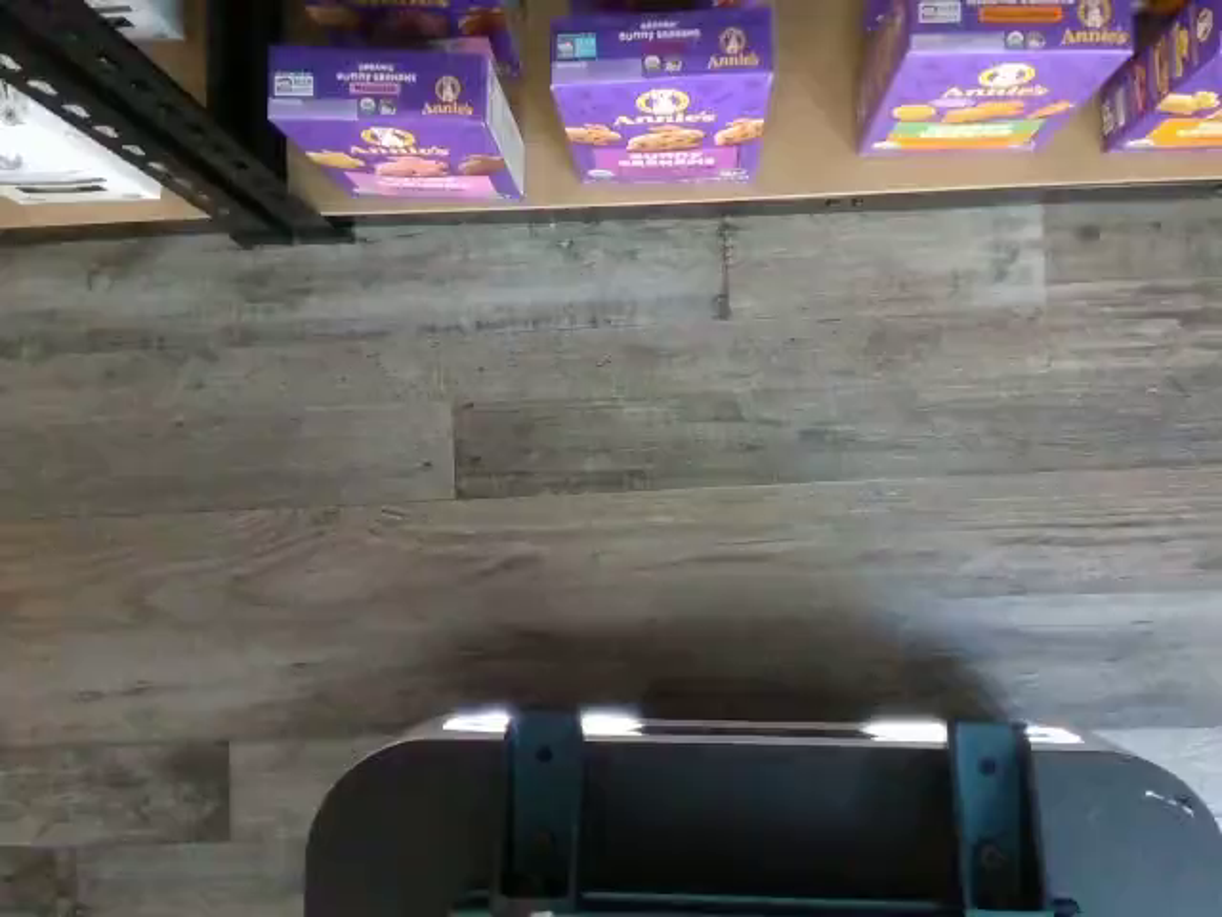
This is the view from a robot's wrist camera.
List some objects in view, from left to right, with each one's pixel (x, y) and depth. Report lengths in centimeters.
white box: [44, 159], 82.9 cm
purple snack box: [380, 123], 72.8 cm
purple snack box: [669, 96], 74.0 cm
purple snack box: [938, 75], 74.3 cm
purple snack box: [1169, 96], 80.1 cm

